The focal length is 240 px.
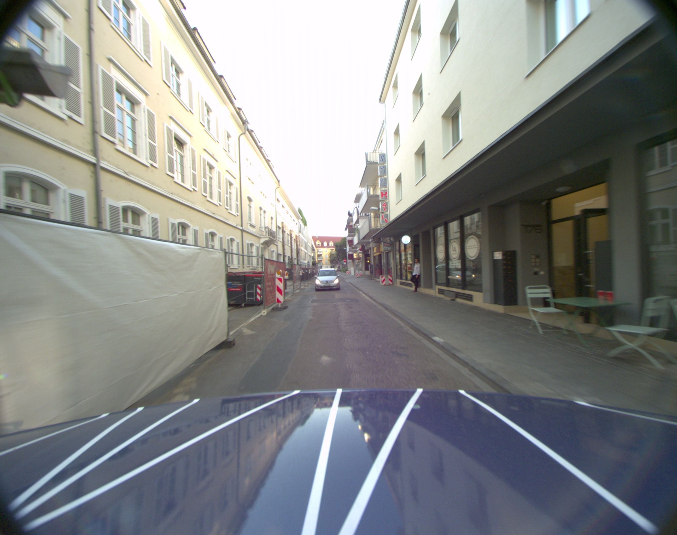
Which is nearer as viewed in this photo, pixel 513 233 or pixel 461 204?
pixel 513 233

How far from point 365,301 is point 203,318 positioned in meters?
8.92

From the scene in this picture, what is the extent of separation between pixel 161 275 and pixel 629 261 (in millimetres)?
6730

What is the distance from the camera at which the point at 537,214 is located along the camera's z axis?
6.43m

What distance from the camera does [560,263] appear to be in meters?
6.46

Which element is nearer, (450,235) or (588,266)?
(588,266)

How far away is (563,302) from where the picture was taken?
251 inches

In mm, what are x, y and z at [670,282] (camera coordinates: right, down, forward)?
(4998, 187, 3594)

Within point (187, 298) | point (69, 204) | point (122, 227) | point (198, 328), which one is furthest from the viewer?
point (122, 227)

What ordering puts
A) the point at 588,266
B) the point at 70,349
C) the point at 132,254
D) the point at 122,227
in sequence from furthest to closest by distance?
the point at 122,227 → the point at 588,266 → the point at 132,254 → the point at 70,349

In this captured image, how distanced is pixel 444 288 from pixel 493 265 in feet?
10.4

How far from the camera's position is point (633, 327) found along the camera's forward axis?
12.0ft

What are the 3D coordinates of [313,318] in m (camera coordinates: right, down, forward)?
(-0.91, 1.63, 8.06)

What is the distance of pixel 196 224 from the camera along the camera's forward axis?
1237 centimetres

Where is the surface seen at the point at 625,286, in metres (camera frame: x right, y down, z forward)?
(4.52, 0.25, 3.76)

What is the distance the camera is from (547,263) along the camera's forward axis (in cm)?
647

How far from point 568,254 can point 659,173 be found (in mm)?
3457

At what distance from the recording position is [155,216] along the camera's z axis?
31.1 feet

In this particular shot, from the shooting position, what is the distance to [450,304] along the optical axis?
9.12m

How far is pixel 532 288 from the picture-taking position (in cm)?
647

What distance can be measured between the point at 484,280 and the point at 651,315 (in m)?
3.81

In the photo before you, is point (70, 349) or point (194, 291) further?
point (194, 291)

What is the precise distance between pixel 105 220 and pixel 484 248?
1160 cm
